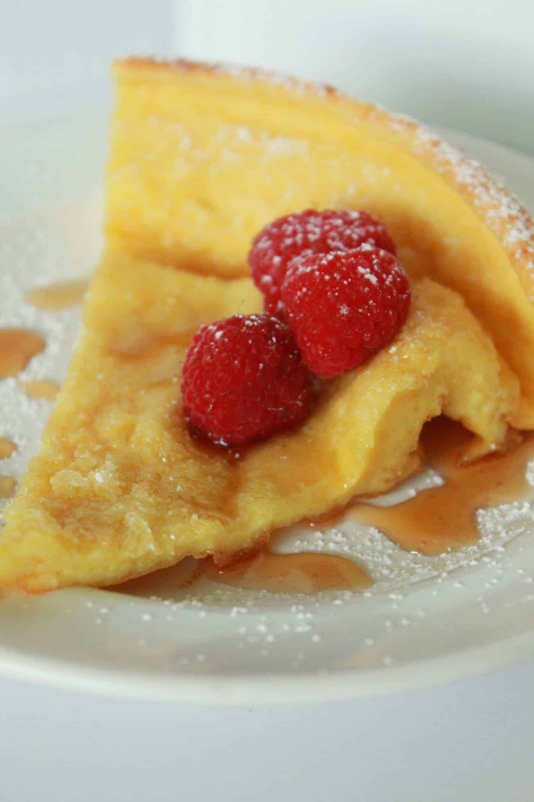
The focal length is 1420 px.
Prompt: What's the camera's distance to the syrup pool on plate at <257, 575>, in m?
Response: 0.202

Prompt: What's the camera's distance to the syrup puddle near pancake at <58, 295>, in m?
Response: 0.270

Prompt: What's the camera's distance to the point at <76, 157>, in m?
Response: 0.308

